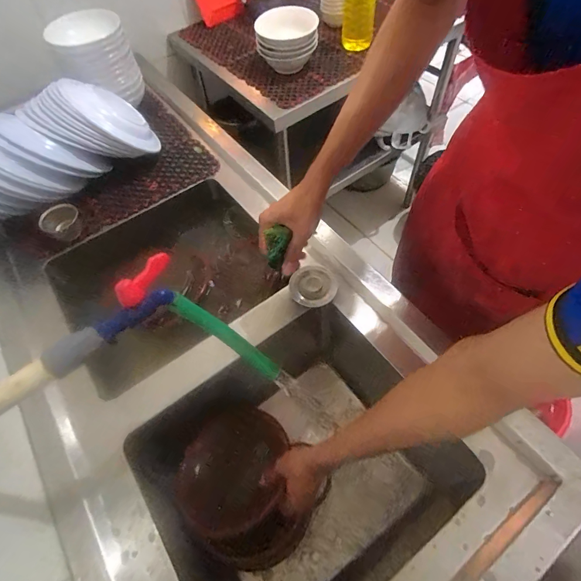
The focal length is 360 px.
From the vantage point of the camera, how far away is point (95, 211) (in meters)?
0.785

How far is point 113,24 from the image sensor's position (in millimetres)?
853

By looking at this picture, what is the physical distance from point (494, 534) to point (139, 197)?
2.816ft

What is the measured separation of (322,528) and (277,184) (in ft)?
2.396

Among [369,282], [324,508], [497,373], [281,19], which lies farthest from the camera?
[281,19]

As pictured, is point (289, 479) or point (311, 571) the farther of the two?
point (311, 571)

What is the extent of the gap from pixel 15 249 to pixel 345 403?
2.491ft

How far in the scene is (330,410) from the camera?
82.4cm

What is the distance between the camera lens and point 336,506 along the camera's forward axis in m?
0.727

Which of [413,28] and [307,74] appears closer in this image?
[413,28]

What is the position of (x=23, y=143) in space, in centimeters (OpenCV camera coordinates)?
(-58.1, -31.9, 77.6)

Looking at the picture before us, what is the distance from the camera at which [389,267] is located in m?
1.695

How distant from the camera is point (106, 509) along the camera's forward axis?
494 millimetres

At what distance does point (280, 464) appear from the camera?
561 mm

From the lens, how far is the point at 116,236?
0.767 meters

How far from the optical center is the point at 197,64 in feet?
4.390

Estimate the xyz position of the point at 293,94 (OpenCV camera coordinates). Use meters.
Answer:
(0.007, -0.524, 0.959)

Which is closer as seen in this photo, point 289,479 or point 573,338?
point 573,338

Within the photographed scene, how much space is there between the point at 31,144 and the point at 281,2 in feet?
2.923

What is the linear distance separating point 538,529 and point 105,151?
101.1 cm

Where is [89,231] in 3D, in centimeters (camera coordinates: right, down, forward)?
(-43.2, -12.6, 76.9)

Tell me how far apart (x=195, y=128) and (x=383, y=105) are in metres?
0.596

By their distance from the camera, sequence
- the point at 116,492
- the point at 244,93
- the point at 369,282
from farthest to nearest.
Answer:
the point at 244,93
the point at 369,282
the point at 116,492
